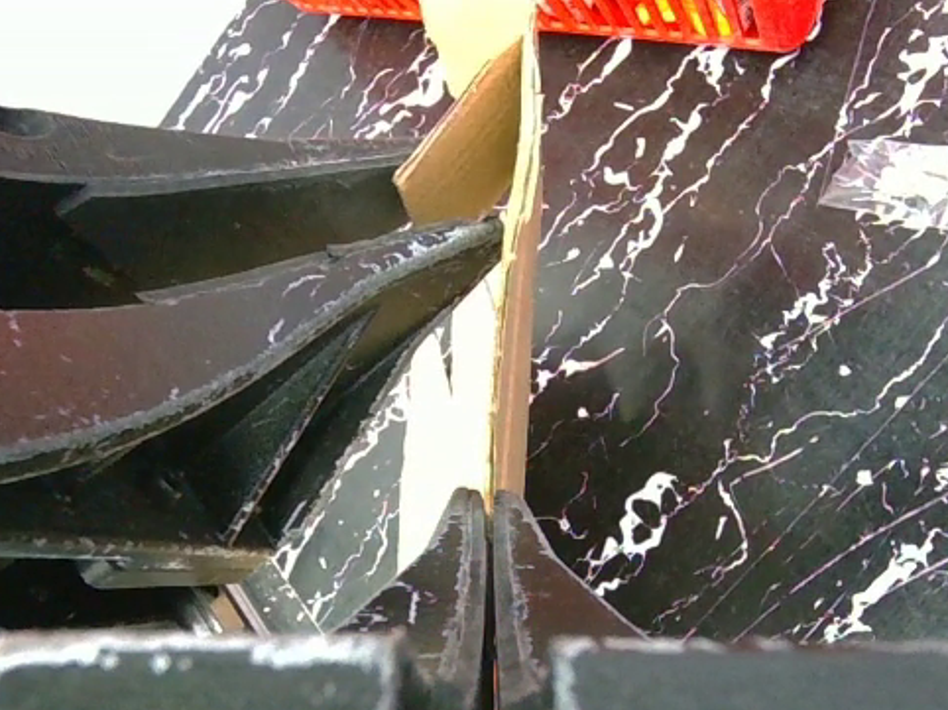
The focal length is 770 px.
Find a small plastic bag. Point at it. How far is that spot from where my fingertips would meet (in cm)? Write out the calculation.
Where the fingertips would meet: pixel (492, 514), depth ~ 14.9 cm
Small plastic bag: pixel (907, 183), depth ~ 33.8 cm
Forward = object depth - fingertip depth = 33.8 - 14.9 = 18.9 cm
Right of the fingertips ~ 18.2 cm
Down from the fingertips ~ -12.1 cm
Total distance = sqrt(forward**2 + right**2 + down**2) = sqrt(18.9**2 + 18.2**2 + (-12.1)**2) = 28.9 cm
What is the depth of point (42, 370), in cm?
8.3
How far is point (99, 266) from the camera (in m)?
0.122
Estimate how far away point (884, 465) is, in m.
0.327
